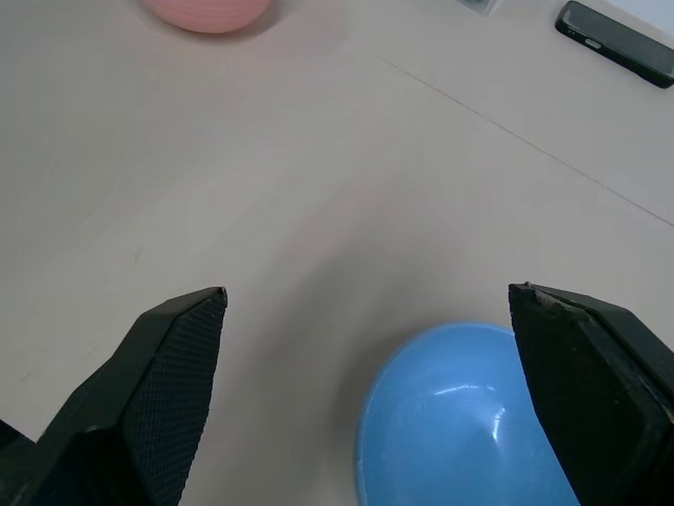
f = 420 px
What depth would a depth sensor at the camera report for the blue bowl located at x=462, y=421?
About 9.5 inches from the camera.
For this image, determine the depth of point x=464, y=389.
The depth is 9.6 inches.
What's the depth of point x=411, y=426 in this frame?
Its depth is about 9.1 inches.
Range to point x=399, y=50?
About 16.5 inches.
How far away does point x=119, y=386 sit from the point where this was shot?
It's roughly 2.4 inches from the lens.
